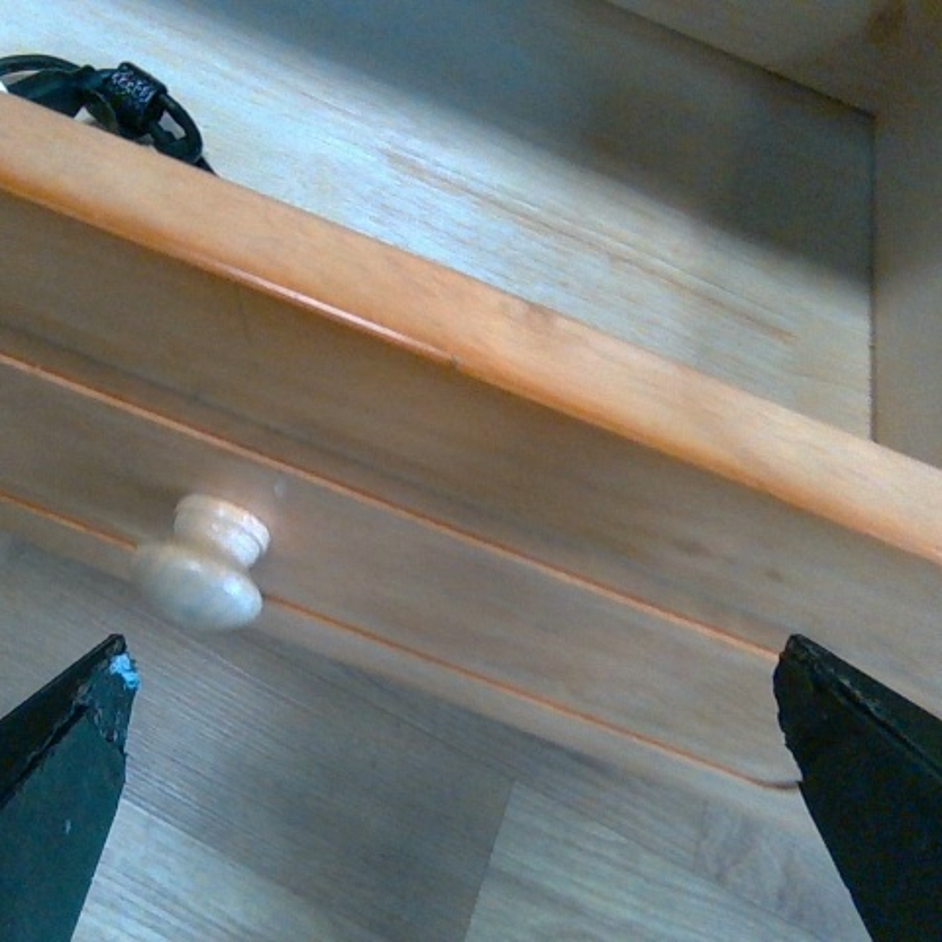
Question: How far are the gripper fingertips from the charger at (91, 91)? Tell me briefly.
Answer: About 192 millimetres from the charger at (91, 91).

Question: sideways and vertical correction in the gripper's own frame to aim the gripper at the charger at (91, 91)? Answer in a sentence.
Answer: It's 87 millimetres left and 56 millimetres up.

